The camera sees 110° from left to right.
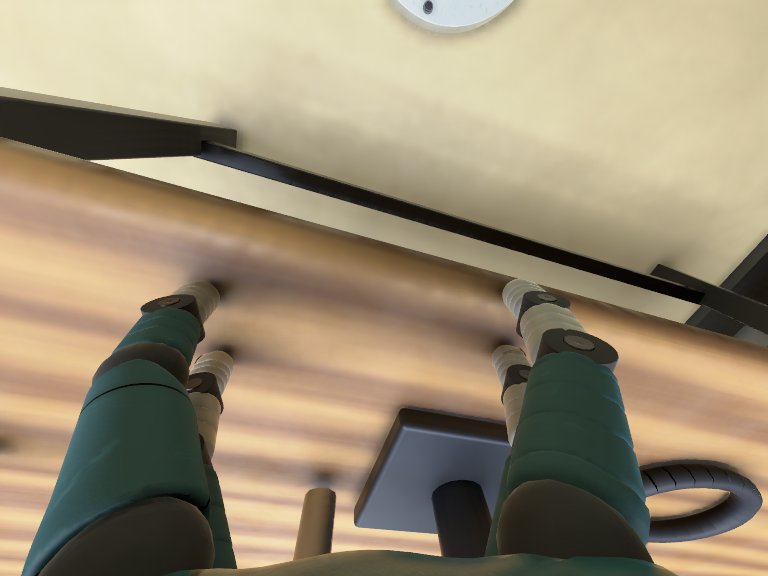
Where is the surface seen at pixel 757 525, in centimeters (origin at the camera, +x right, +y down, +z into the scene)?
(37.3, 23.7, 27.2)

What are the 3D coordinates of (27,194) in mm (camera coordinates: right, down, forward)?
(-137, -36, 105)

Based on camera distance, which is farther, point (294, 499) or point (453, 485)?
point (294, 499)

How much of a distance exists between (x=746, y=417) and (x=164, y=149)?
2.820 ft

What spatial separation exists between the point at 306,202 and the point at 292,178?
222 millimetres

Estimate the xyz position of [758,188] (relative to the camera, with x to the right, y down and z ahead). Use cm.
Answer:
(134.4, -35.7, 97.8)

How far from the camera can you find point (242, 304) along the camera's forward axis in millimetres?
130

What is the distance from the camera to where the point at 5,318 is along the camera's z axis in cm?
12.8

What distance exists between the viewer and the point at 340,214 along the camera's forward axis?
0.947 meters

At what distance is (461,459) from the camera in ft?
0.561

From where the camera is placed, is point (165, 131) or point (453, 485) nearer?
point (453, 485)

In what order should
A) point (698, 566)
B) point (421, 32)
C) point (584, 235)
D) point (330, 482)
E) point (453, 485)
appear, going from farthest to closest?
point (584, 235)
point (421, 32)
point (698, 566)
point (330, 482)
point (453, 485)

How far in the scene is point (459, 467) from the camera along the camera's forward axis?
175 millimetres

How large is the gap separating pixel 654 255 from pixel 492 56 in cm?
97.9

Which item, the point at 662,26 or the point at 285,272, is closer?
the point at 285,272

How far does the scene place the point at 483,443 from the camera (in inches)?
6.48

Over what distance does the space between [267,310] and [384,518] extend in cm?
18.1

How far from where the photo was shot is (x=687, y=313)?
1.219 meters

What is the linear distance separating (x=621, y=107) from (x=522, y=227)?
0.434 meters

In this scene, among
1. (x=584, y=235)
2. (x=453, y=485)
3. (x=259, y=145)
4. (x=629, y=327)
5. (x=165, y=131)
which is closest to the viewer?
(x=629, y=327)

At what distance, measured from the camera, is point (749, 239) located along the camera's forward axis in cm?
106.8

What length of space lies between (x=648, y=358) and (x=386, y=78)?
904mm

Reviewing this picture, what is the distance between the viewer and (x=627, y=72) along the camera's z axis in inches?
31.56
